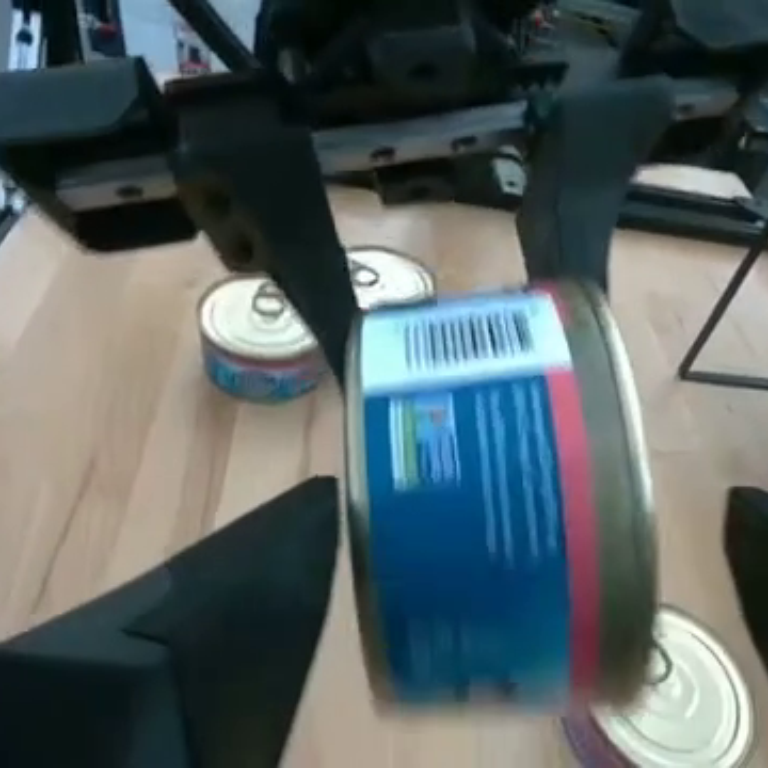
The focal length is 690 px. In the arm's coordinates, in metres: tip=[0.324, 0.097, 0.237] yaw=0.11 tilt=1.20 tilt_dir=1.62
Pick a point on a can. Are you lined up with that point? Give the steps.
Can: at (502, 532)
Spot straight below the gripper: (540, 505)
Error right in the image ≈ -0.007 m
Error up in the image ≈ -0.008 m
Image right, in the arm's axes = (cos(yaw), sin(yaw)) = (cos(0.11), sin(0.11)) = (0.994, 0.110)
Image up, in the arm's axes = (-sin(yaw), cos(yaw)) = (-0.110, 0.994)
Move = error right × image right + error up × image up = -0.007 × (0.994, 0.110) + (-0.008) × (-0.110, 0.994) = (-0.006, -0.009) m
Target = tip + move = (0.324, 0.097) + (-0.006, -0.009) = (0.318, 0.088) m
Distance to move = √((-0.006)² + (-0.009)²) = 0.011 m
Lined up (within 0.02 m)? 0.011 < 0.02, so yes
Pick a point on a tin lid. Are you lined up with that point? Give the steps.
Tin lid: at (250, 321)
Spot straight below the gripper: (540, 505)
Error right in the image ≈ -0.125 m
Error up in the image ≈ 0.280 m
Image right, in the arm's axes = (cos(yaw), sin(yaw)) = (cos(0.11), sin(0.11)) = (0.994, 0.110)
Image up, in the arm's axes = (-sin(yaw), cos(yaw)) = (-0.110, 0.994)
Move = error right × image right + error up × image up = -0.125 × (0.994, 0.110) + 0.280 × (-0.110, 0.994) = (-0.155, 0.265) m
Target = tip + move = (0.324, 0.097) + (-0.155, 0.265) = (0.169, 0.362) m
Distance to move = √((-0.155)² + 0.265²) = 0.307 m
Lined up (within 0.02 m)? 0.307 ≥ 0.02, so no
